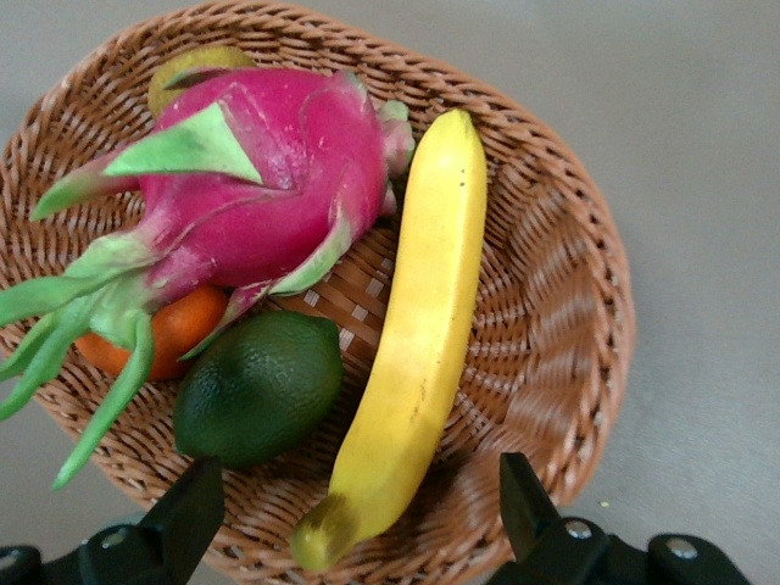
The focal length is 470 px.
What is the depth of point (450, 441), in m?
0.233
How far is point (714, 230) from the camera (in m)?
0.247
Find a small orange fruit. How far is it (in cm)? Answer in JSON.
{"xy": [188, 319], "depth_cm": 21.5}
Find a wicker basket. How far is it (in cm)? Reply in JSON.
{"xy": [542, 383], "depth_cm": 21.1}
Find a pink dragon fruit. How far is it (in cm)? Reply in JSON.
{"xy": [263, 170], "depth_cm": 18.4}
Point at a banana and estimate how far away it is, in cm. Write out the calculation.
Pixel: (391, 441)
Edge pixels: (346, 553), (478, 138)
Size in the image = √((478 − 346)² + (553 − 138)²) = 435 px
Actual size ≈ 17.4 cm
Distance from the camera = focal length × actual size / size in the image = 470 × 17.4 / 435 = 18.8 cm
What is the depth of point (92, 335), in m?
0.211
